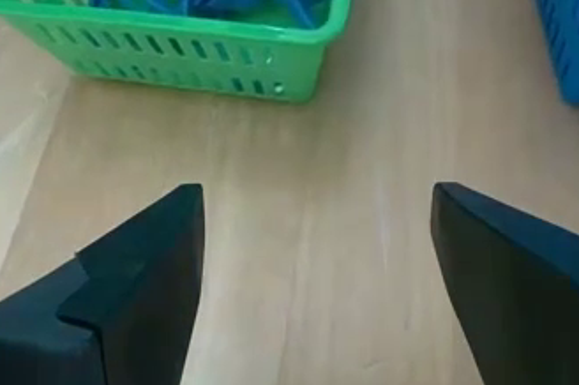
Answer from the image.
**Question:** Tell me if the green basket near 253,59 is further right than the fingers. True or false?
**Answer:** false

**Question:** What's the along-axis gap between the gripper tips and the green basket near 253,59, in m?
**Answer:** The green basket near 253,59: 0.066 meters.

